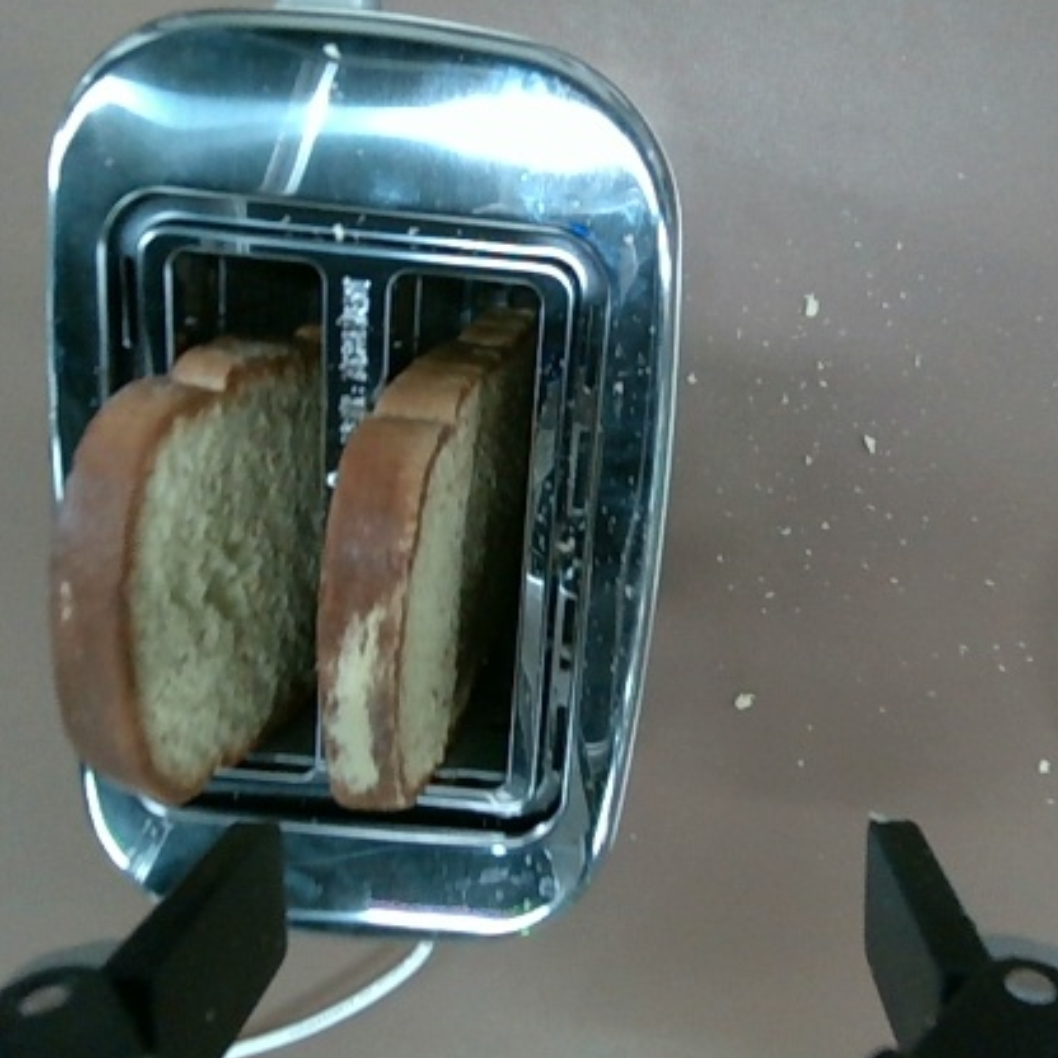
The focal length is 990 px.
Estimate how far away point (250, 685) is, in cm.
25.6
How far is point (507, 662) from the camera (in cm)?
27.5
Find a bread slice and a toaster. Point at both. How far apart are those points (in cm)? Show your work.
Bread slice: pixel (189, 520), depth ≈ 22.1 cm
Toaster: pixel (324, 158), depth ≈ 22.3 cm
Difference in the image plane ≈ 8.7 cm
Depth difference = 22.3 - 22.1 = 0.2 cm
Total distance = √(difference in the image plane² + depth difference²) = √(8.7² + 0.2²) = 8.7 cm
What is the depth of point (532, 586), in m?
0.254
